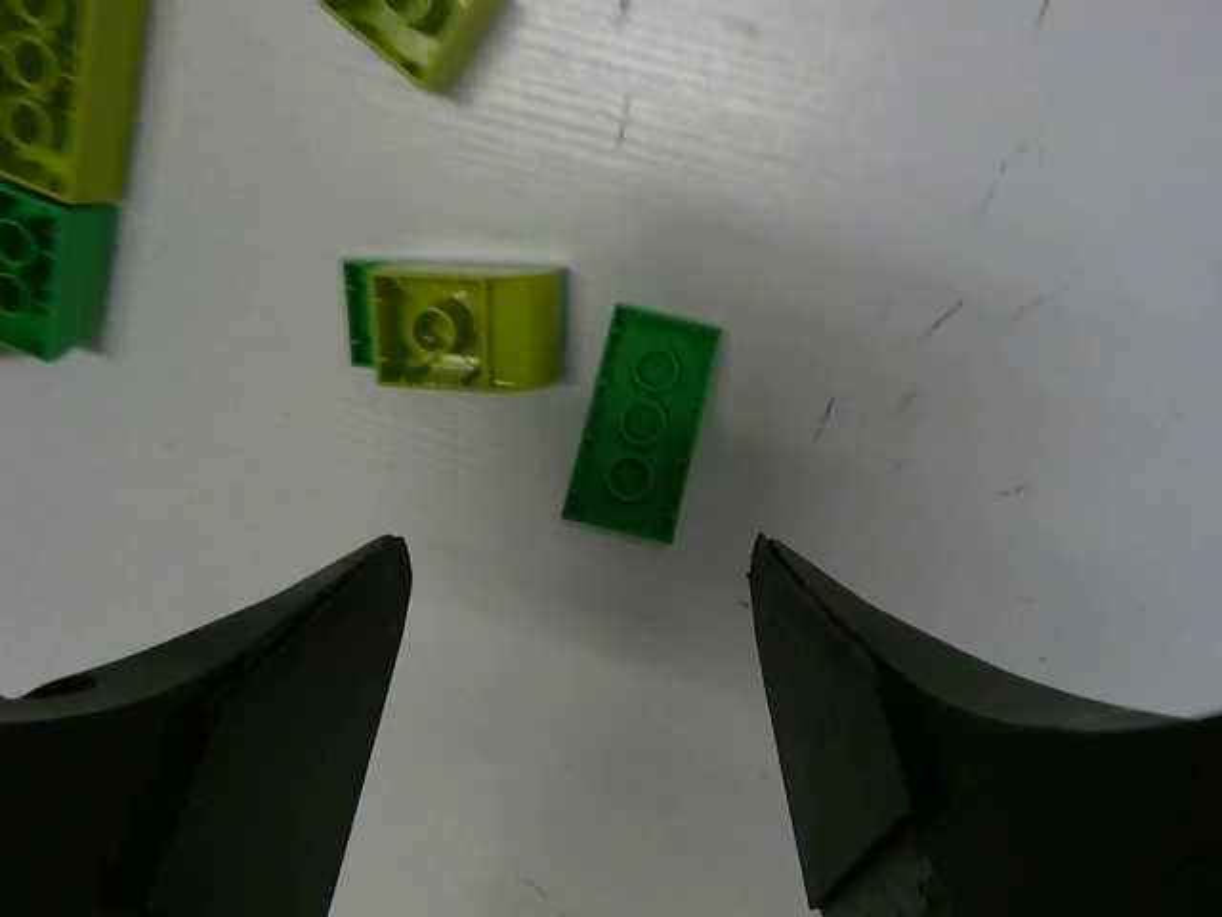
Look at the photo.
If the robot exchanged the positions of the green lego at column 642, row 421 and the green brick at column 58, row 247, would the green brick at column 58, row 247 appear on the left or right of the green lego at column 642, row 421?

right

In pixel coordinates with the origin at the top-left and y increasing downward, which has the smaller y value: the green lego at column 642, row 421 or the green brick at column 58, row 247?

the green brick

Shifting my gaze from the green brick at column 58, row 247 to the green lego at column 642, row 421 in this shot, do my eyes move right or left?

right

